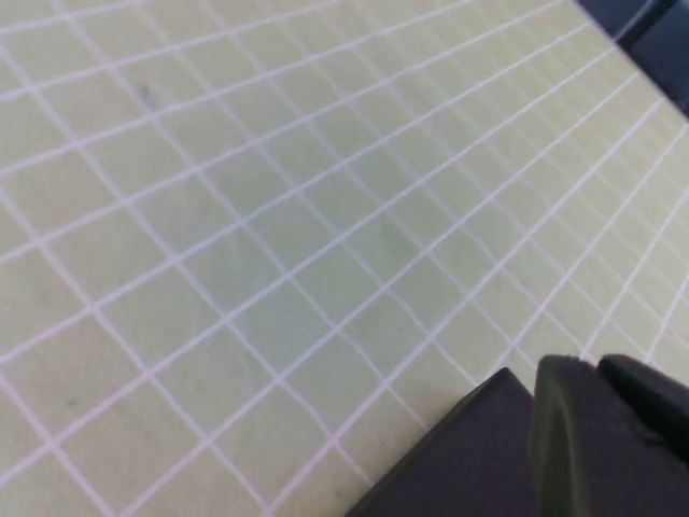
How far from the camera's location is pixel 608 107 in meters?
0.645

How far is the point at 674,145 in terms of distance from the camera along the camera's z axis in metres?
0.662

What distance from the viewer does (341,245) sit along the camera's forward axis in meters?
0.387

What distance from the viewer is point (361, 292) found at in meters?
0.370

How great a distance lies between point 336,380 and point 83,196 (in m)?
0.160

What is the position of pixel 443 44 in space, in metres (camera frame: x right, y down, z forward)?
(0.090, -0.196, 0.573)

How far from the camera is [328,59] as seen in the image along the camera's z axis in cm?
49.0

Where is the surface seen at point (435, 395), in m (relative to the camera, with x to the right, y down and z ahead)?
(0.052, 0.070, 0.355)

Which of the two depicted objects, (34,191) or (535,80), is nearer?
(34,191)

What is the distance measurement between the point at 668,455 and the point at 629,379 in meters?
0.020

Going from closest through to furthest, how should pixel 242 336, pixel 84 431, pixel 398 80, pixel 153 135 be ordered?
pixel 84 431, pixel 242 336, pixel 153 135, pixel 398 80

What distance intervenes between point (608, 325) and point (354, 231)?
197 millimetres

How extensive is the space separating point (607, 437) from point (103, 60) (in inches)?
15.12

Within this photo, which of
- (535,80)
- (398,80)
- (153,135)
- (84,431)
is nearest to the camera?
(84,431)

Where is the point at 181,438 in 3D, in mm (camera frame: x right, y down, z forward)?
(-68, 73, 279)

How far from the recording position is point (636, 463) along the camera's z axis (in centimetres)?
7.8

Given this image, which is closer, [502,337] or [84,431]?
[84,431]

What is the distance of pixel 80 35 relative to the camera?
396mm

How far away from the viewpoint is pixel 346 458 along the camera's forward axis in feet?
1.016

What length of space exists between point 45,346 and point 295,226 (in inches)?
6.05

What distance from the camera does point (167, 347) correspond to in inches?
11.79

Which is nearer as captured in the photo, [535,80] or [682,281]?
[682,281]

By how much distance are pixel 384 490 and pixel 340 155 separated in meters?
0.235
